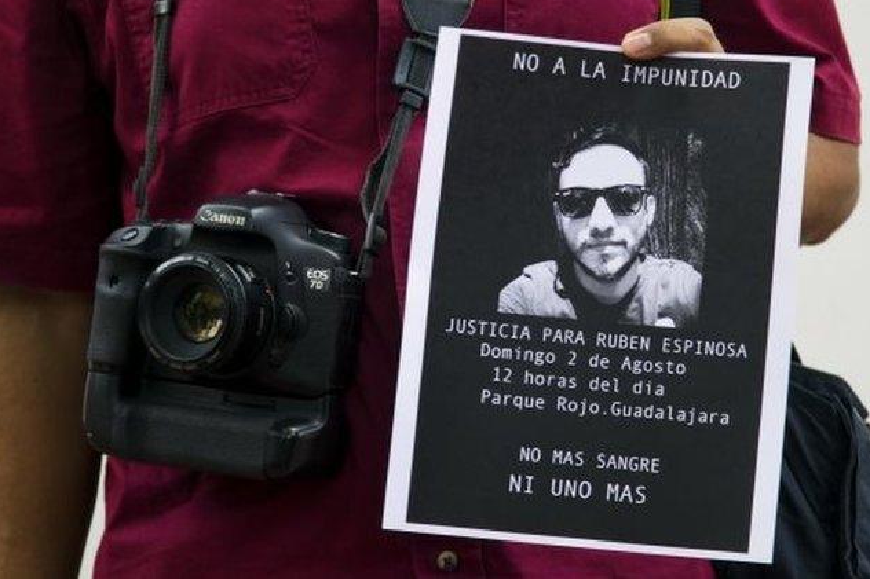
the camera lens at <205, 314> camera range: 1.53 m
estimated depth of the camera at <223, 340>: 1.50 m
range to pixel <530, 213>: 1.49 m
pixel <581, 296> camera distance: 1.48 m
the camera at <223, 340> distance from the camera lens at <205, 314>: 0.04 m
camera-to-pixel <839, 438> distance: 1.70 m
